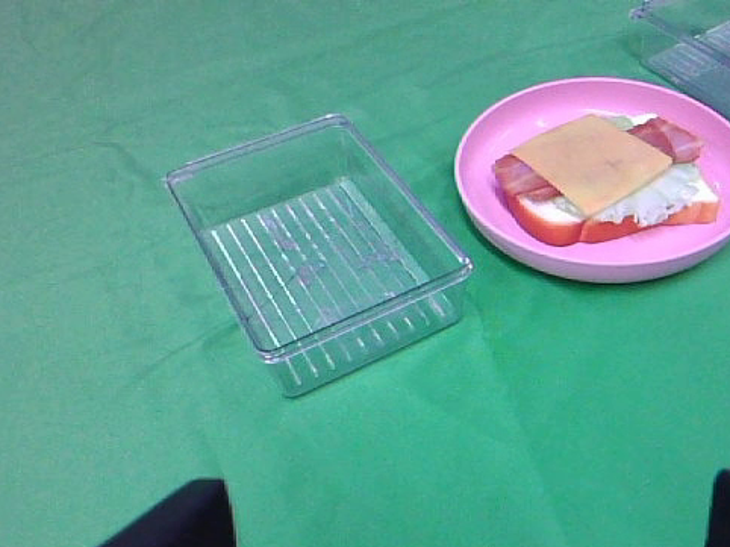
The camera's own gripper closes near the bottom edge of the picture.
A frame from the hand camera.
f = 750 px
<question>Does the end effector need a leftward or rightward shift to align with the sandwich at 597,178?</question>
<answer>right</answer>
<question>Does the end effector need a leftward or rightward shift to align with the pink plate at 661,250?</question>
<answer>right</answer>
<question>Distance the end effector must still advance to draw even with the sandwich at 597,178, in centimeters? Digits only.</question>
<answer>41.3</answer>
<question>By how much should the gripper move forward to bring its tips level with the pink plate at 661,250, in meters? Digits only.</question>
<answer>0.386</answer>
